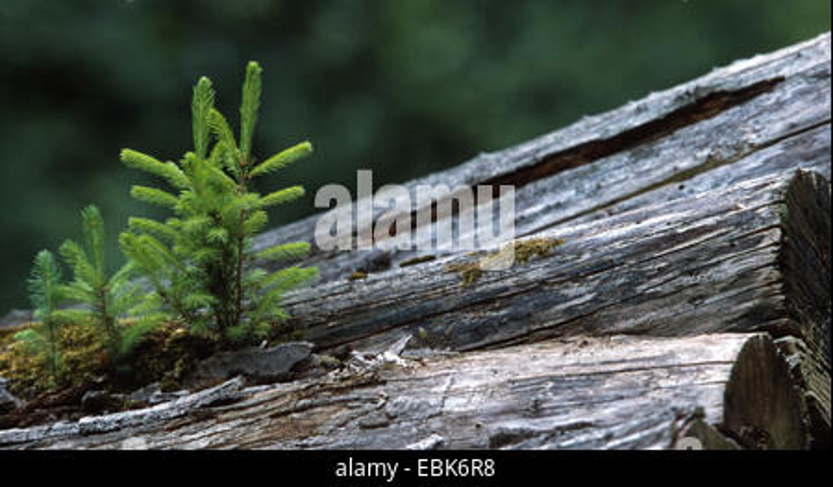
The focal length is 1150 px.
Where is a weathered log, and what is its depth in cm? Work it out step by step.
Pixel: (643, 150)
Edge pixels: (260, 245), (826, 95)
Size in the image = √((826 − 260)² + (245 − 95)²) = 586 px
True size ≈ 59.4 cm
Depth = focal length × true size / size in the image = 1150 × 59.4 / 586 = 116.6 cm
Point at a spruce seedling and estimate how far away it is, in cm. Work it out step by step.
Pixel: (217, 224)
Edge pixels: (206, 80), (224, 343)
Size in the image = √((224 − 206)² + (343 − 80)²) = 264 px
True size ≈ 20.4 cm
Depth = focal length × true size / size in the image = 1150 × 20.4 / 264 = 88.9 cm
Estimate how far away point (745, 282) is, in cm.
82.1
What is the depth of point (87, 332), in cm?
94.6
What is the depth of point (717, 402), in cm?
70.0
